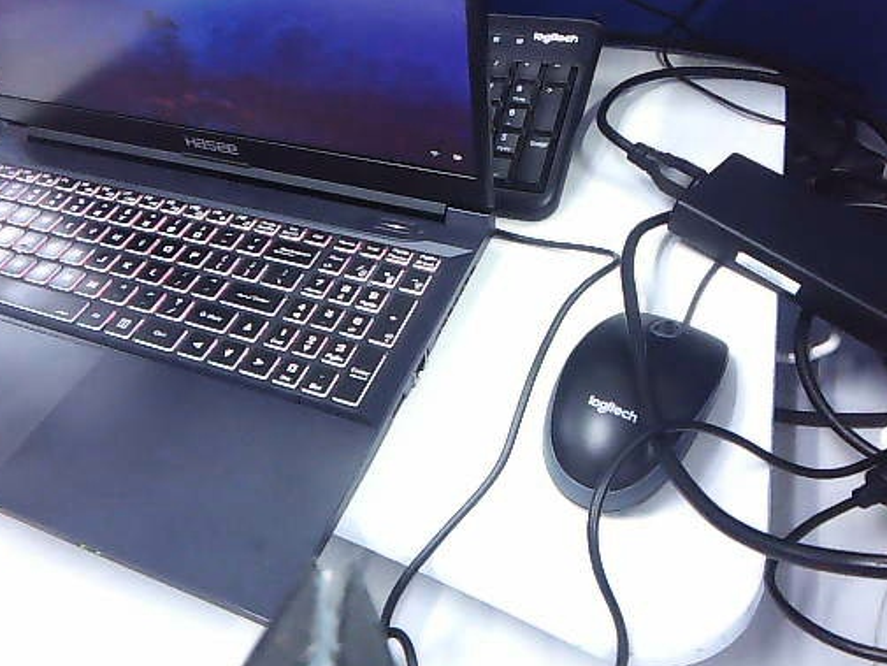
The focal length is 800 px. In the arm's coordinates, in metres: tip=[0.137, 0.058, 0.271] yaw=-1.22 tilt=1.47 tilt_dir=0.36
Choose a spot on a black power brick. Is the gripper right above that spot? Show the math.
Black power brick: pixel (861, 276)
Going straight down, the gripper lands: below the picture
Offset right in the picture ≈ 0.210 m
Offset up in the picture ≈ 0.256 m
Picture right, in the arm's axes = (cos(yaw), sin(yaw)) = (cos(-1.22), sin(-1.22)) = (0.344, -0.939)
Picture up, in the arm's axes = (-sin(yaw), cos(yaw)) = (0.939, 0.344)
Move = offset right × picture right + offset up × picture up = 0.210 × (0.344, -0.939) + 0.256 × (0.939, 0.344) = (0.313, -0.109) m
Target = tip + move = (0.137, 0.058) + (0.313, -0.109) = (0.450, -0.051) m
Length of the move = √(0.313² + (-0.109)²) = 0.331 m
Lined up (within 0.02 m)? 0.331 ≥ 0.02, so no
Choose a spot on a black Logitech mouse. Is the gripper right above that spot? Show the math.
Black Logitech mouse: pixel (596, 420)
Going straight down, the gripper lands: below the picture
Offset right in the picture ≈ 0.066 m
Offset up in the picture ≈ 0.164 m
Picture right, in the arm's axes = (cos(yaw), sin(yaw)) = (cos(-1.22), sin(-1.22)) = (0.344, -0.939)
Picture up, in the arm's axes = (-sin(yaw), cos(yaw)) = (0.939, 0.344)
Move = offset right × picture right + offset up × picture up = 0.066 × (0.344, -0.939) + 0.164 × (0.939, 0.344) = (0.177, -0.006) m
Target = tip + move = (0.137, 0.058) + (0.177, -0.006) = (0.314, 0.052) m
Length of the move = √(0.177² + (-0.006)²) = 0.177 m
Lined up (within 0.02 m)? 0.177 ≥ 0.02, so no
